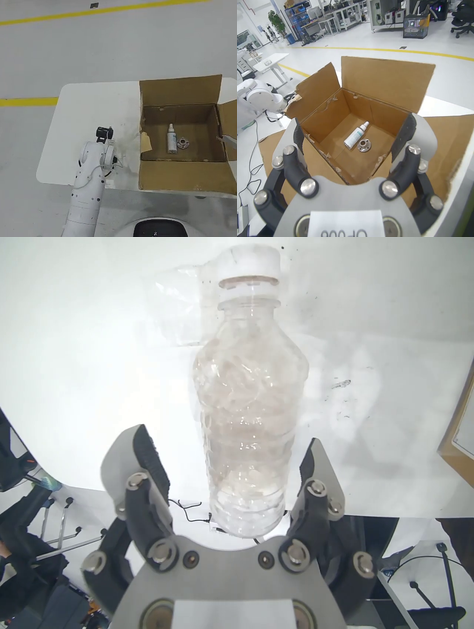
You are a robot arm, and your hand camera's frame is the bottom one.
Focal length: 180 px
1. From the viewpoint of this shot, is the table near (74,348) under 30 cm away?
yes
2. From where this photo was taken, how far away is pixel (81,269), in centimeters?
Roughly 12 cm.
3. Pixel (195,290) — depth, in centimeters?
Estimated at 12 cm.
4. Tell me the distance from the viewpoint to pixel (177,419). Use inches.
Roughly 7 in.
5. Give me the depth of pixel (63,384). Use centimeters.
Somewhere near 18 cm.
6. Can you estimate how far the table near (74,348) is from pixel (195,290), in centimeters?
It comes to 13 cm.
